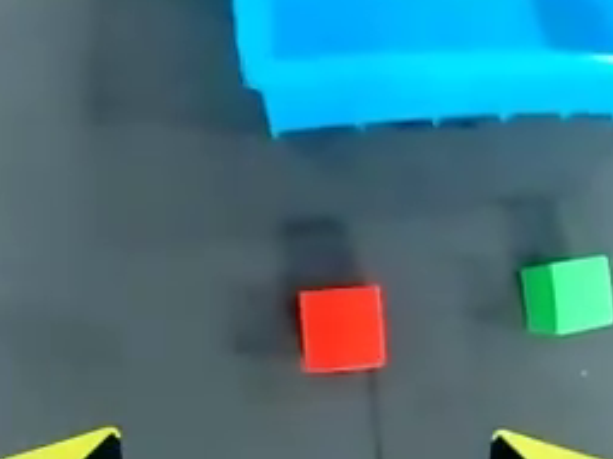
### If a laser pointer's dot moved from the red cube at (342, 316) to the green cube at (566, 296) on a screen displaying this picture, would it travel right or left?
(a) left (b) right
b

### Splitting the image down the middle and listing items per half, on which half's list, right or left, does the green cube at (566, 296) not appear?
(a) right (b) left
b

